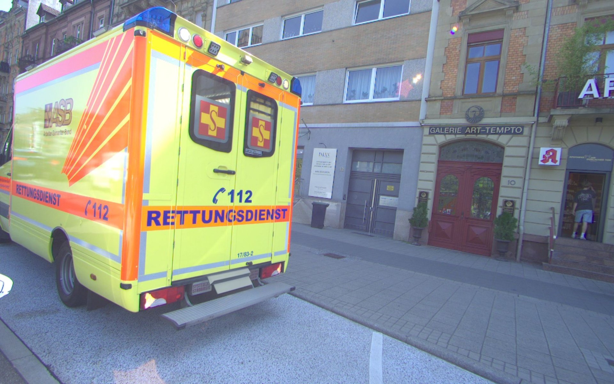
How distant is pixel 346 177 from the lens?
1439 cm

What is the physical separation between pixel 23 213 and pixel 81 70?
7.59 ft

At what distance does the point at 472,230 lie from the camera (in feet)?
37.6

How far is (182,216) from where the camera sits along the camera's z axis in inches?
110

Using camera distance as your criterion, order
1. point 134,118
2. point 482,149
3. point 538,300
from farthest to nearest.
point 482,149 > point 538,300 > point 134,118

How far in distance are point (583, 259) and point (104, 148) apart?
1160 cm

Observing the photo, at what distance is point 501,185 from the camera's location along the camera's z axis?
424 inches

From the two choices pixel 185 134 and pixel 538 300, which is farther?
pixel 538 300

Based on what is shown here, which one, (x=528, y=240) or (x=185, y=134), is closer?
(x=185, y=134)

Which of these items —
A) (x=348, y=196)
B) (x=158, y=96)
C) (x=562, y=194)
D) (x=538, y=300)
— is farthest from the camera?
(x=348, y=196)

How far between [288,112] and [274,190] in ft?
3.09

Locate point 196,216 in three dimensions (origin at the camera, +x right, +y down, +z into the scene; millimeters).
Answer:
(-1052, 147, 2975)

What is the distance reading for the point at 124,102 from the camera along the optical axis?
8.30 feet

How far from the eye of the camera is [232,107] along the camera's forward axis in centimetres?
429

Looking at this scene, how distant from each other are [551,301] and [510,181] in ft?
19.2

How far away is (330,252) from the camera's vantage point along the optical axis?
842 cm

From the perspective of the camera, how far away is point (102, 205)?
271 cm

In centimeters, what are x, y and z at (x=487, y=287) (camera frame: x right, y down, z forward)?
(361, 168, 635)

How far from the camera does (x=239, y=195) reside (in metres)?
3.34

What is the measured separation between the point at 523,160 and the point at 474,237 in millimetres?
2962

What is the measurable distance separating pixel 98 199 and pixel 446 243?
38.1 ft

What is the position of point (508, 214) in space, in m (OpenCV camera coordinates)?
(6.48, 0.44, 10.24)
